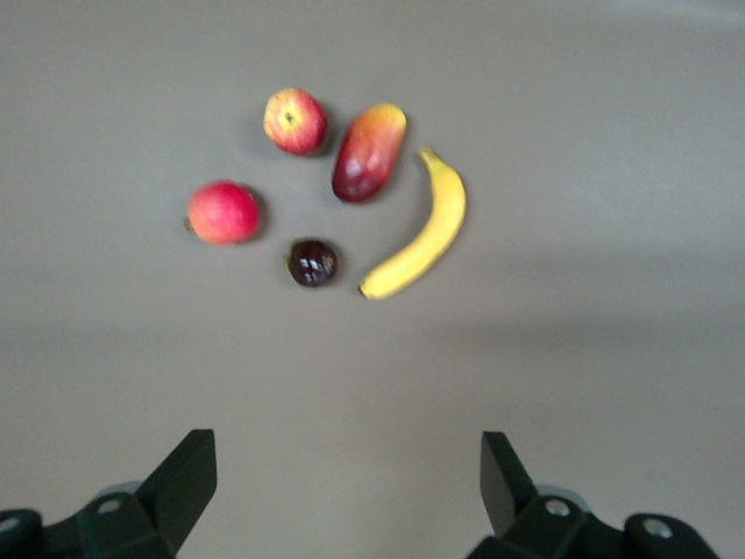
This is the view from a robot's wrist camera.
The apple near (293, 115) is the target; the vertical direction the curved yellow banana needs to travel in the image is up.
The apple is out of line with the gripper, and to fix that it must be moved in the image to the right.
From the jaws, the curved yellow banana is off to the right as seen in the photo.
